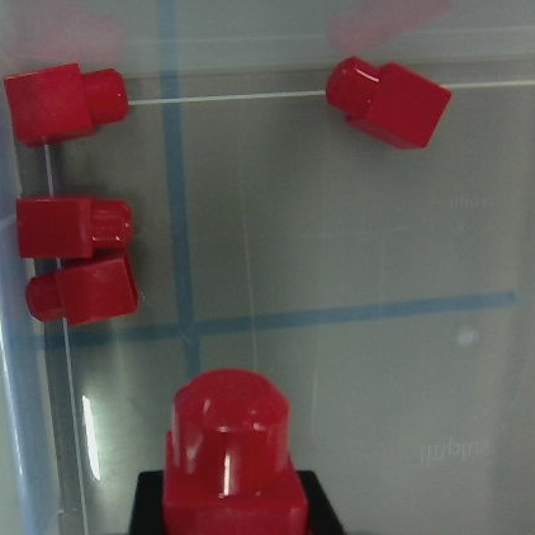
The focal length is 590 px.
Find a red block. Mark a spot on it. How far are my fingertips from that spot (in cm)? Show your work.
Where the fingertips would meet: at (226, 507), depth ≈ 16.0 cm
Red block: at (235, 502), depth ≈ 13.5 cm
Ahead = object depth − fingertip depth = 13.5 − 16.0 = -2.5 cm
Right of the fingertips ≈ 0.0 cm
Down from the fingertips ≈ -1.0 cm
Straight-line distance = √(ahead² + right² + down²) = √((-2.5)² + 0.0² + (-1.0)²) = 2.7 cm
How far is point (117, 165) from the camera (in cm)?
33.1
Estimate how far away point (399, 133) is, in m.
0.306
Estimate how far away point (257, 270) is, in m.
0.351
